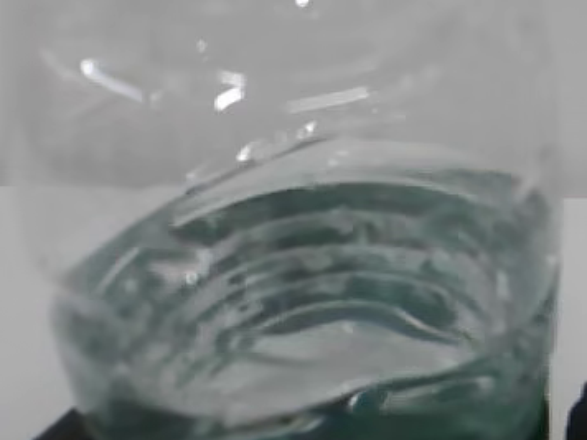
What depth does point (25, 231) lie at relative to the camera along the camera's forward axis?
332 mm

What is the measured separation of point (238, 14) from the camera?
1.059 feet

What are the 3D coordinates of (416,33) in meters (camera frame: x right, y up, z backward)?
(0.046, 0.070, -0.303)

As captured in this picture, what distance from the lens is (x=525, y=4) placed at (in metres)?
0.283

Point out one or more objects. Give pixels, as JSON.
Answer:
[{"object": "bottle", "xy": [302, 290]}]

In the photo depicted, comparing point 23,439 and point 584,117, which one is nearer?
point 23,439

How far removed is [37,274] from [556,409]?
0.189 meters

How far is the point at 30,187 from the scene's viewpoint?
374mm

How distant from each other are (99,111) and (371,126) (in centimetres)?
12.0

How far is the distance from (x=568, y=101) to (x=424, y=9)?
63 millimetres

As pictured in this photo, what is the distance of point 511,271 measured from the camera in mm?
255

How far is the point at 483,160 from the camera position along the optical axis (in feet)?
1.038

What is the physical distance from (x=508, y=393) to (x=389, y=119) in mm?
150

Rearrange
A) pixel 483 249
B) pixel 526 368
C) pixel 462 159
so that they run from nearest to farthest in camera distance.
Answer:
1. pixel 526 368
2. pixel 483 249
3. pixel 462 159

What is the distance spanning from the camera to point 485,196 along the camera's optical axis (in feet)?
0.961

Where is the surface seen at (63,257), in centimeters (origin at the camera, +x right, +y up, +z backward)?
(-8.4, -1.4, -30.7)

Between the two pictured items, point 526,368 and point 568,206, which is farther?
point 568,206

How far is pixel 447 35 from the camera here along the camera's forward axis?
0.299 meters
